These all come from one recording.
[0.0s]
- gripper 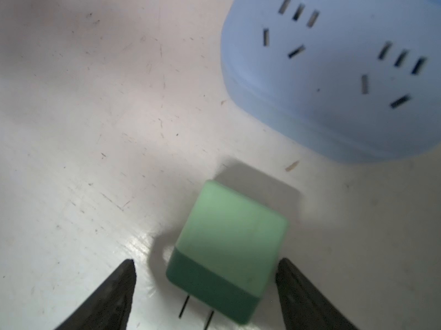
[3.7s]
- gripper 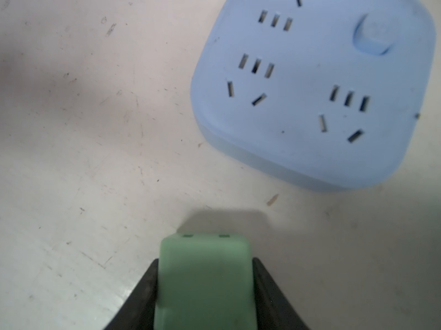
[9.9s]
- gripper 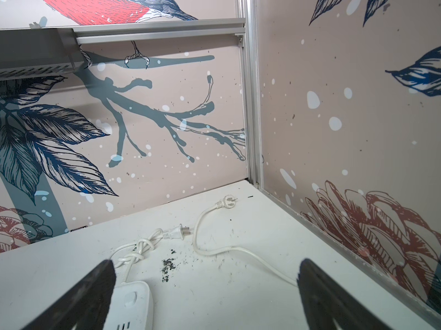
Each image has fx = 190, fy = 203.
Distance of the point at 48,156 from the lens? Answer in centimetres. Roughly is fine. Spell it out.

Forty-three centimetres

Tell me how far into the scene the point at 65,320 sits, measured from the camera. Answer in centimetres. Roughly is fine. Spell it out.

Six centimetres

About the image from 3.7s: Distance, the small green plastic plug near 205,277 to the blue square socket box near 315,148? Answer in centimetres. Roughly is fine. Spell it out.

Seven centimetres

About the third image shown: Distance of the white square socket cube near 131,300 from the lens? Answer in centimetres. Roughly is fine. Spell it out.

Twenty-five centimetres

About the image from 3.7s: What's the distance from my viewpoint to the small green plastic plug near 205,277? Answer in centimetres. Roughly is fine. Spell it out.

Eight centimetres

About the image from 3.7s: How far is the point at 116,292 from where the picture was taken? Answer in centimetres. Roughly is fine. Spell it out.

Ten centimetres

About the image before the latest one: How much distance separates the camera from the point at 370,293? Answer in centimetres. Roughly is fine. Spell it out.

Ten centimetres

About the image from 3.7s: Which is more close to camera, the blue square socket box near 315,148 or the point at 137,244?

The blue square socket box near 315,148

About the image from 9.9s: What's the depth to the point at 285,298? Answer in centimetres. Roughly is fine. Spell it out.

Twenty-seven centimetres

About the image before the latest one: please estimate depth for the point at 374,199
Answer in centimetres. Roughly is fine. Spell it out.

Eleven centimetres

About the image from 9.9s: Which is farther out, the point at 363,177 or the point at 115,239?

The point at 115,239

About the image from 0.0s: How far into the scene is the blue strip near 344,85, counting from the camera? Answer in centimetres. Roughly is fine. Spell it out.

Eight centimetres

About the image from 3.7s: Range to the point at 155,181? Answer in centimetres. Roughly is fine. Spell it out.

Eleven centimetres

